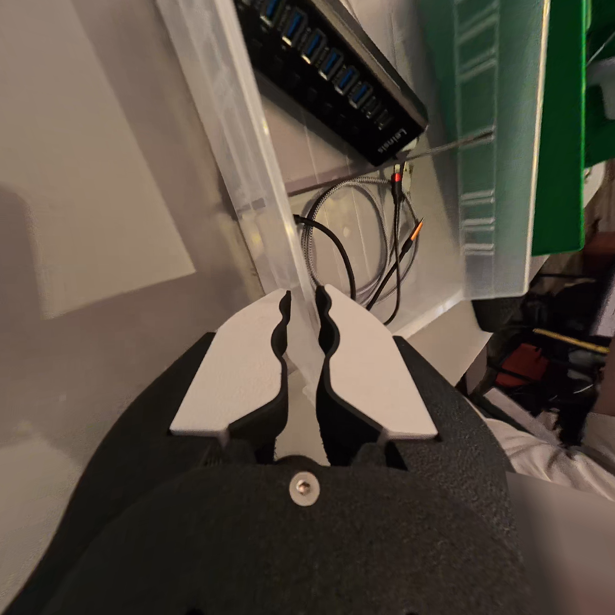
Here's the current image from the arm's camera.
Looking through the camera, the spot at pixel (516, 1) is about 172 mm away.
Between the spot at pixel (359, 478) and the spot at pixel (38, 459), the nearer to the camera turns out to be the spot at pixel (359, 478).
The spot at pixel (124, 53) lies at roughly 141 mm from the camera.
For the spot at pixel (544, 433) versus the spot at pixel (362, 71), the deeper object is the spot at pixel (544, 433).
